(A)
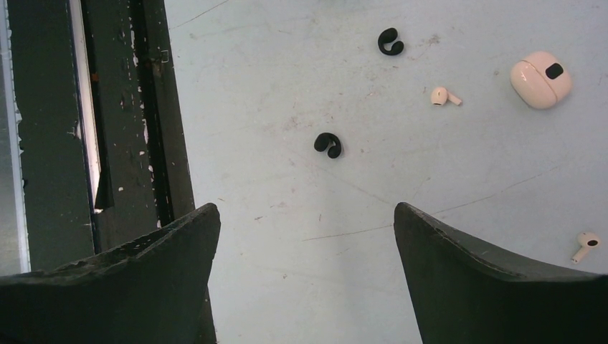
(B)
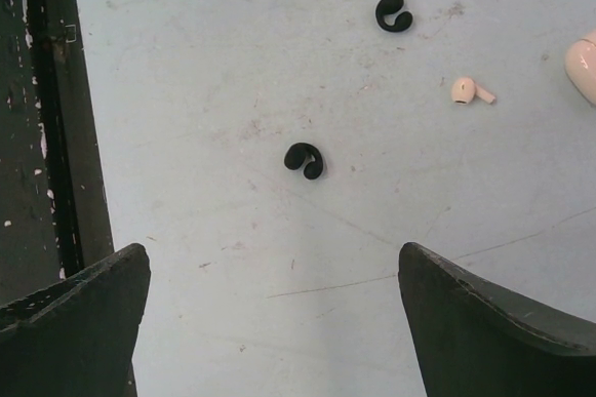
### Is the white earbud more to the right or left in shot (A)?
Right

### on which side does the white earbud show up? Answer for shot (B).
Right

